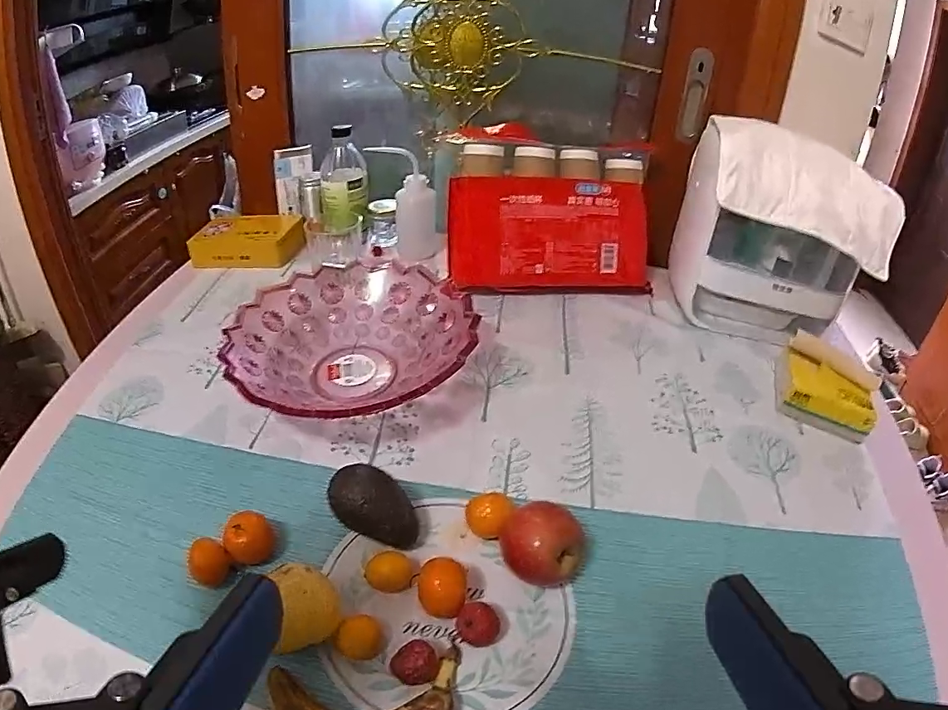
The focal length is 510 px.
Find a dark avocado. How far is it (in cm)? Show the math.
Pixel: (373, 504)
Edge pixels: (329, 481), (421, 527)
Span in the image = √((421 - 329)² + (527 - 481)²) = 103 px
Physical span ≈ 8.2 cm
Depth = focal length × physical span / span in the image = 510 × 8.2 / 103 = 40.6 cm
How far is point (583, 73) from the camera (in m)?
0.626
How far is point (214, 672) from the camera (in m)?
0.076
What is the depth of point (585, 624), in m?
0.372
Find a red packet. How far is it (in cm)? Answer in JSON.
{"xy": [549, 245], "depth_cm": 63.9}
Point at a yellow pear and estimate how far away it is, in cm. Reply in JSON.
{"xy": [306, 606], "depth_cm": 30.5}
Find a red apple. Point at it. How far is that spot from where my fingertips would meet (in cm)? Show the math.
Where the fingertips would meet: at (498, 569), depth ≈ 12.9 cm
Red apple: at (540, 544), depth ≈ 36.1 cm
Ahead = object depth - fingertip depth = 36.1 - 12.9 = 23.2 cm
Right of the fingertips ≈ 3.3 cm
Down from the fingertips ≈ 4.7 cm
Distance = √(ahead² + right² + down²) = √(23.2² + 3.3² + 4.7²) = 23.9 cm
